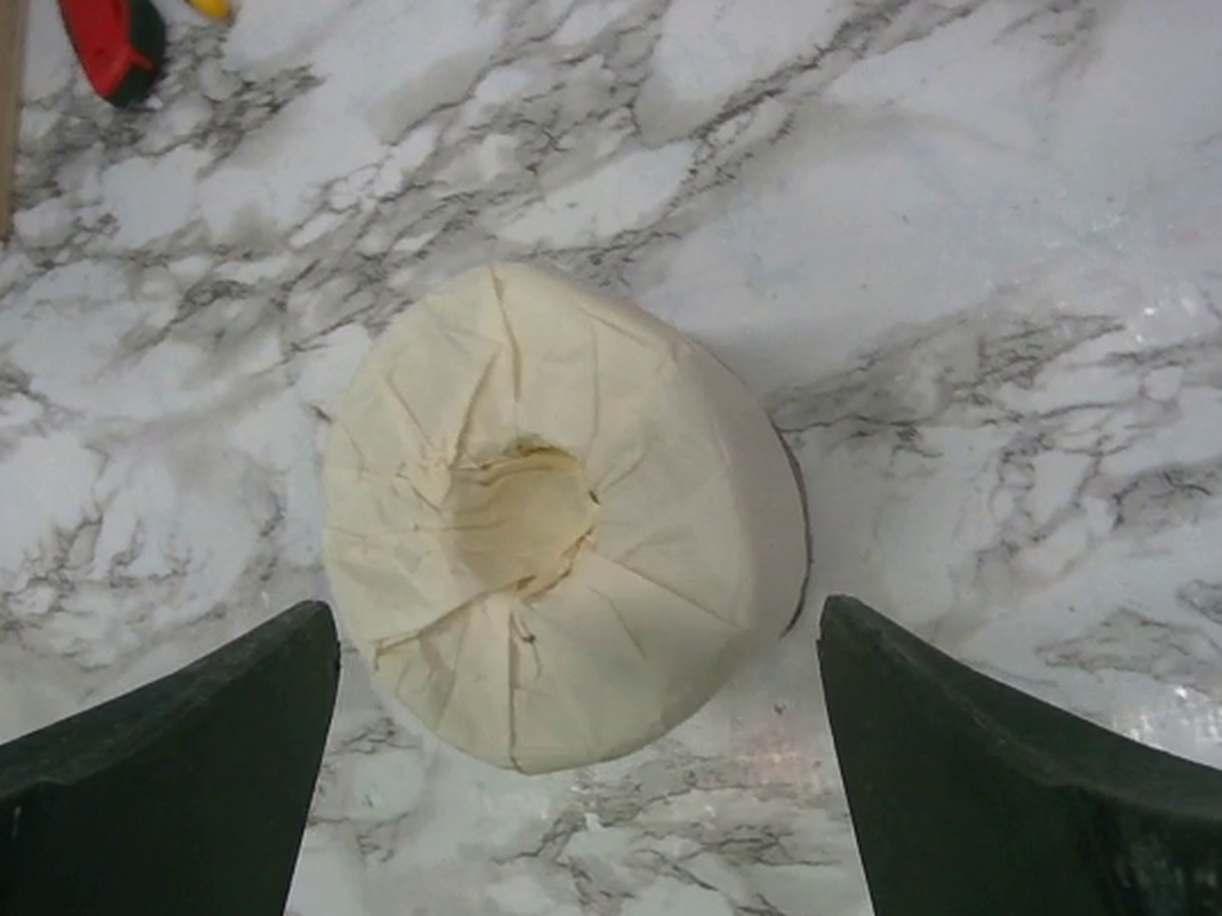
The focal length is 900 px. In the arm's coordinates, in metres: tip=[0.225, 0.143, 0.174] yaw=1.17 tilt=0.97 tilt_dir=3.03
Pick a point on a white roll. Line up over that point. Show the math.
White roll: pixel (551, 590)
Spot straight below the gripper: (667, 603)
Gap right in the image ≈ -0.029 m
Gap up in the image ≈ 0.002 m
Image right, in the arm's axes = (cos(yaw), sin(yaw)) = (cos(1.17), sin(1.17)) = (0.390, 0.921)
Image up, in the arm's axes = (-sin(yaw), cos(yaw)) = (-0.921, 0.390)
Move = gap right × image right + gap up × image up = -0.029 × (0.390, 0.921) + 0.002 × (-0.921, 0.390) = (-0.013, -0.026) m
New position = tip + move = (0.225, 0.143) + (-0.013, -0.026) = (0.212, 0.117) m
Length of the move = √((-0.013)² + (-0.026)²) = 0.029 m
Already lined up (within 0.02 m)? 0.029 ≥ 0.02, so no
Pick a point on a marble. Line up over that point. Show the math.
Marble: pixel (987, 209)
Spot straight below the gripper: (667, 603)
Gap right in the image ≈ 0.067 m
Gap up in the image ≈ 0.113 m
Image right, in the arm's axes = (cos(yaw), sin(yaw)) = (cos(1.17), sin(1.17)) = (0.390, 0.921)
Image up, in the arm's axes = (-sin(yaw), cos(yaw)) = (-0.921, 0.390)
Move = gap right × image right + gap up × image up = 0.067 × (0.390, 0.921) + 0.113 × (-0.921, 0.390) = (-0.078, 0.106) m
New position = tip + move = (0.225, 0.143) + (-0.078, 0.106) = (0.147, 0.249) m
Length of the move = √((-0.078)² + 0.106²) = 0.132 m
Already lined up (within 0.02 m)? 0.132 ≥ 0.02, so no
